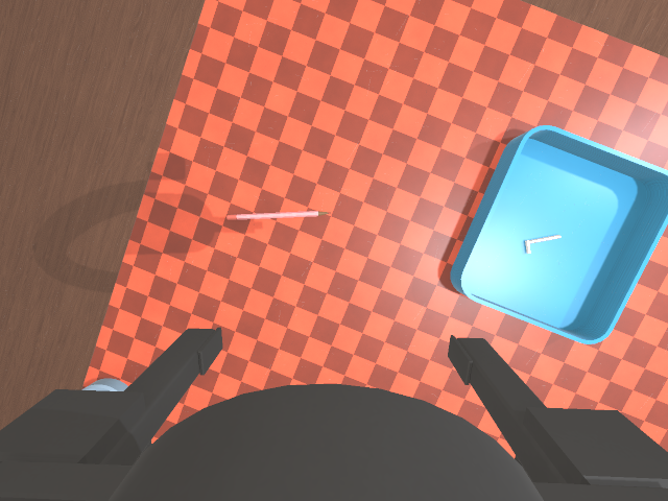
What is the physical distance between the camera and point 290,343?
0.418 metres

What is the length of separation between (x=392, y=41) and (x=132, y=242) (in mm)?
460

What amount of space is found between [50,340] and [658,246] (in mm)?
1974

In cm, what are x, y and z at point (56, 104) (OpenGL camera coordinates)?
(-114.9, 60.4, -117.3)

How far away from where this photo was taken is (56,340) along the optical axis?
1.271 meters

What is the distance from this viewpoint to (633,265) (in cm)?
35.9

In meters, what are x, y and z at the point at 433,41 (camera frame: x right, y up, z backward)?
(0.131, 0.274, -0.371)

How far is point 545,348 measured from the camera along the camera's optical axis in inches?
15.81

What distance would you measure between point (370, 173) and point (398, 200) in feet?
0.177

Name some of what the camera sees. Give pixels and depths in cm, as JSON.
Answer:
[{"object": "tray", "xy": [589, 219], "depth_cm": 38.0}, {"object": "pencil", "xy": [276, 215], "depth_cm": 39.4}, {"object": "hex key", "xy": [539, 240], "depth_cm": 38.1}]

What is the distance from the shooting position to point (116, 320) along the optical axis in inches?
16.80

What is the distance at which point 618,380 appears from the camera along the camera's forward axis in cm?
40.1

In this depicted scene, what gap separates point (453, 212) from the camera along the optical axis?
1.279 ft

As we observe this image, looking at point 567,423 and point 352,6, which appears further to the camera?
point 352,6

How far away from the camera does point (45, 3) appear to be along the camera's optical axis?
3.730 feet

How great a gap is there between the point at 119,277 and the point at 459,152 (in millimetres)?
519

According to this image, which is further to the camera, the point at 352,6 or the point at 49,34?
the point at 49,34
